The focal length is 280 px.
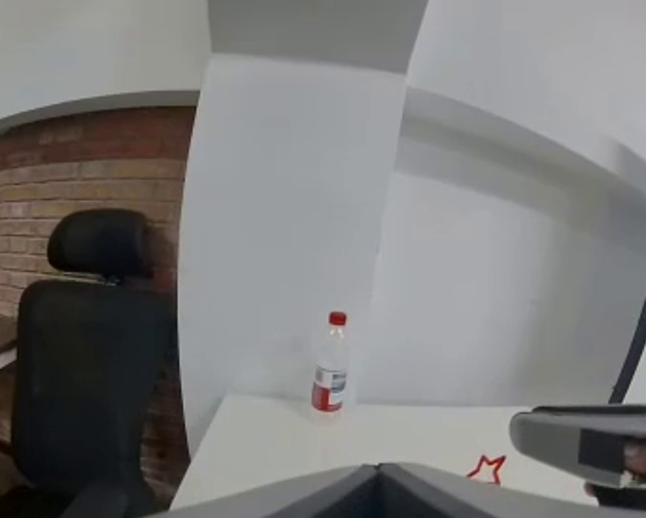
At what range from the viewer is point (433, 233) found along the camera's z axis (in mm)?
731

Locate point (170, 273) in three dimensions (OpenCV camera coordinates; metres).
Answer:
(-0.413, 0.026, 0.749)

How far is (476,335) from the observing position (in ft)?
2.469

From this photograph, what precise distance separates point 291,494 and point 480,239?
0.811 meters

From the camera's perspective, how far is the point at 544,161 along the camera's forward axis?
70.0cm

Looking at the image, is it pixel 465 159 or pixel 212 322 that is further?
pixel 465 159

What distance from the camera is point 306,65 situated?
0.535 meters

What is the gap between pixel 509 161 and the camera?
2.358 ft

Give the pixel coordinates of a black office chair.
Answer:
[87, 358]

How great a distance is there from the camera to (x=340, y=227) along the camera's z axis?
0.552m

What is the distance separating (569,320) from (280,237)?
3.178ft

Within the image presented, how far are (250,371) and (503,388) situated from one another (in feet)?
2.653

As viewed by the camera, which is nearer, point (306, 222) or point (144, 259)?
point (306, 222)

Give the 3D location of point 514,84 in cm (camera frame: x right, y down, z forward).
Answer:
(42.1, -43.3, 55.4)

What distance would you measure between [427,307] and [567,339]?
0.579 metres

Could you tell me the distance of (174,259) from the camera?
2.451 feet

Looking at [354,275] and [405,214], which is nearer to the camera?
[354,275]

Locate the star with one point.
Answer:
[484,464]

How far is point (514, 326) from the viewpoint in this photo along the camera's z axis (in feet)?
2.470
